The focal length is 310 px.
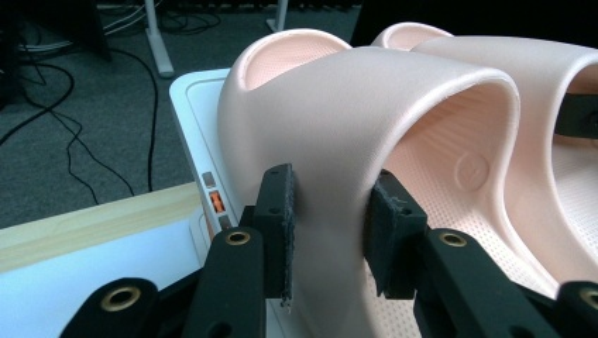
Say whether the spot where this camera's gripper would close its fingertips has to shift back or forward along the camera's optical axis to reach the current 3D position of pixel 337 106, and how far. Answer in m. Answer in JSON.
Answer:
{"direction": "back", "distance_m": 0.022}

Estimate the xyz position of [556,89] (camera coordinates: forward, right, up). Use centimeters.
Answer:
(12.3, 10.4, 3.2)

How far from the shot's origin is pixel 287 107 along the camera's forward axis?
0.352 feet

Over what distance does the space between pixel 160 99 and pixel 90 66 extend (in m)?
0.383

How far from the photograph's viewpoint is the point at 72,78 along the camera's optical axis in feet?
4.439

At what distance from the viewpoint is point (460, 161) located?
13.8cm

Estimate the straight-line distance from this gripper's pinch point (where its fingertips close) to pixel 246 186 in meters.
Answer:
0.038

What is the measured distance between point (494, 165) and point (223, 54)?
1.782 meters

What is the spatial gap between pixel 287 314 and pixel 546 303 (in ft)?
0.232

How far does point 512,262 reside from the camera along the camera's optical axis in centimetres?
12.0

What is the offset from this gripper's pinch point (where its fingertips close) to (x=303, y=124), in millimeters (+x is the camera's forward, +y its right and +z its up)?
(-16, -8, 22)

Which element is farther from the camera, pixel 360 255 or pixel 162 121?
pixel 162 121

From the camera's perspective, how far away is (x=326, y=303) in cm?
9.3

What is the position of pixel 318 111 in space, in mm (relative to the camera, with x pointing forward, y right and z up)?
(96, 6, 18)

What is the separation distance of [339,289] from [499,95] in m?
0.093

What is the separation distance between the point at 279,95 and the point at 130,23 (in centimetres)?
196.2

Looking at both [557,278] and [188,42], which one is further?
[188,42]

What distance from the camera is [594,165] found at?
0.172 m

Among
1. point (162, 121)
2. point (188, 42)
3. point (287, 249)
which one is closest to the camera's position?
point (287, 249)

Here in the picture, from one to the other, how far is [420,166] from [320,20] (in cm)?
234.5

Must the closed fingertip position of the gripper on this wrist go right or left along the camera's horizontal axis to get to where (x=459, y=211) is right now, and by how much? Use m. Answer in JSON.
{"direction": "right", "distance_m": 0.061}

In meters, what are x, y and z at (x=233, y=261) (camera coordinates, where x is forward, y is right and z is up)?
(0.060, -0.013, -0.018)

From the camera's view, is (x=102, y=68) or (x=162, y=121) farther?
(x=102, y=68)

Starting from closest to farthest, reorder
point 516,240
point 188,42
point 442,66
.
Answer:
point 442,66, point 516,240, point 188,42

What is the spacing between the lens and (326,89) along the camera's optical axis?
0.099 m

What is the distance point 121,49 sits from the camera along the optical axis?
1.551 metres

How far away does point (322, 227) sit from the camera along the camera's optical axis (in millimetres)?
91
